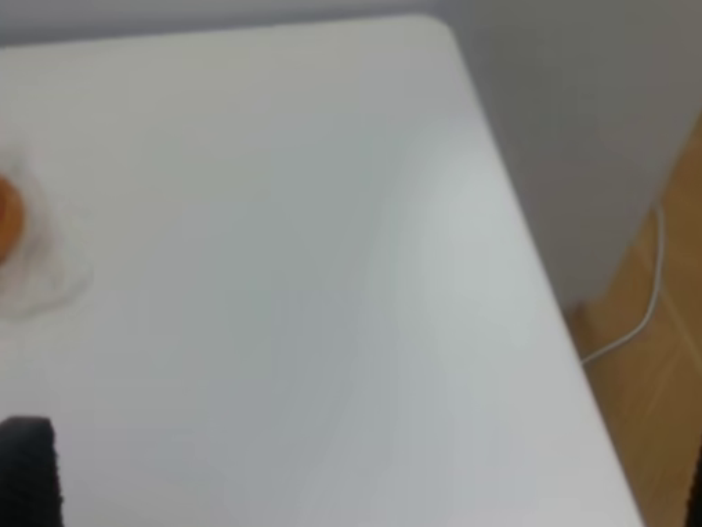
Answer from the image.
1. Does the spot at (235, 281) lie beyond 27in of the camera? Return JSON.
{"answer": false}
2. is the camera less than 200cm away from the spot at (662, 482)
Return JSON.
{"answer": true}
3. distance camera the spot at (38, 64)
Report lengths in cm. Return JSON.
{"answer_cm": 61}
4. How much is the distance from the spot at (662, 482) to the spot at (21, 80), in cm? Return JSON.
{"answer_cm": 100}
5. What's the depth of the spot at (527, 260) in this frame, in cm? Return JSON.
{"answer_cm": 52}
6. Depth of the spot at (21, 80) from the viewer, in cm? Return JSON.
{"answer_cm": 60}
